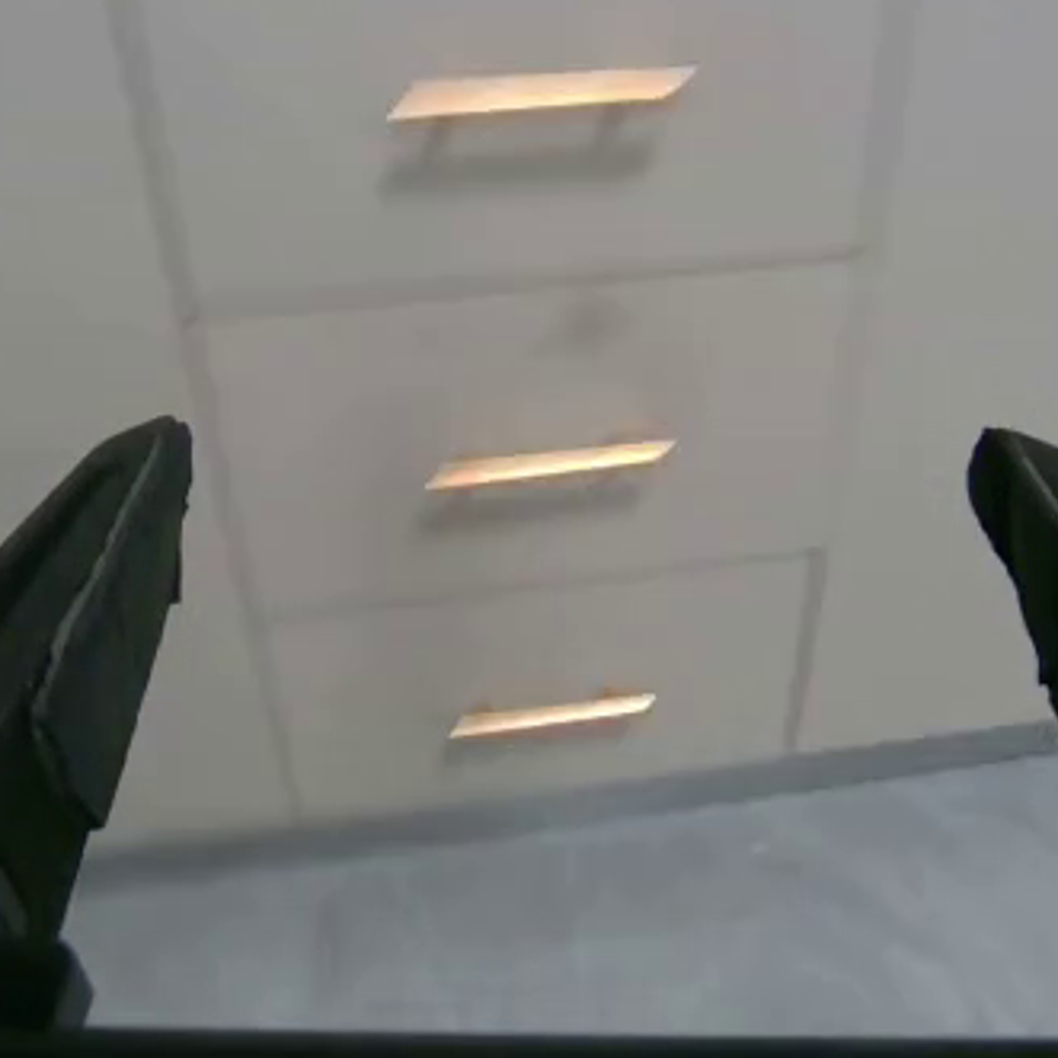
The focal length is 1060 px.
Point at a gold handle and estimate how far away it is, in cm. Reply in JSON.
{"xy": [468, 97], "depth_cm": 55.7}
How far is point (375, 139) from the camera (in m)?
0.56
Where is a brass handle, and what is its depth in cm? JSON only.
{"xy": [589, 461], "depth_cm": 67.8}
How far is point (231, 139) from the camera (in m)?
0.55
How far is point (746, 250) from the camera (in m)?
0.63
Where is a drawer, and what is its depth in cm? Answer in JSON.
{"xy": [318, 7], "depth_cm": 52.5}
